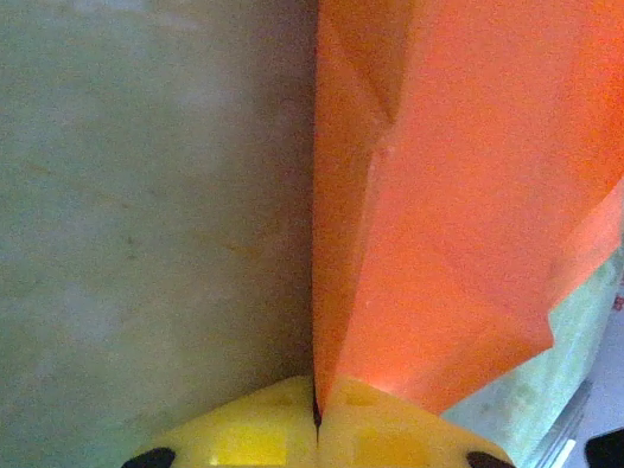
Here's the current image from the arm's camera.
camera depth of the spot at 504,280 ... 6 inches
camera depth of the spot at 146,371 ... 3 inches
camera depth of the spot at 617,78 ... 7 inches
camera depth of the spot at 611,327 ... 21 inches
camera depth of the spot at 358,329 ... 4 inches
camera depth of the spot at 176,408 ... 3 inches
